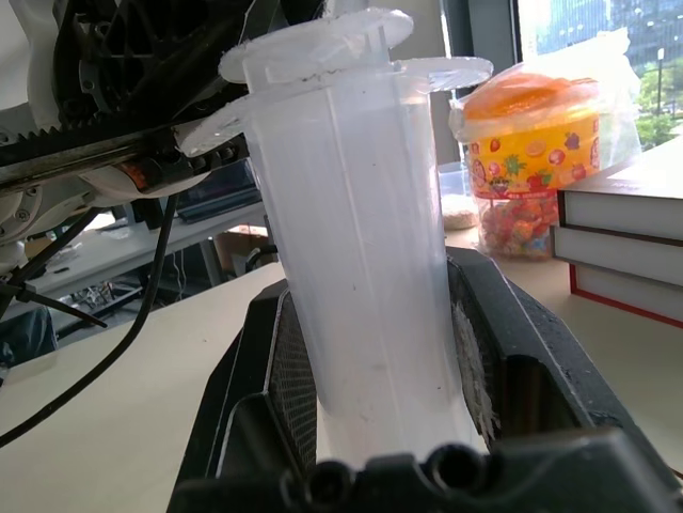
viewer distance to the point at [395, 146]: 7 centimeters
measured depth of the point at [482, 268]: 8 centimeters
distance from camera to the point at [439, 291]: 8 centimeters
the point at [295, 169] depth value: 7 centimeters
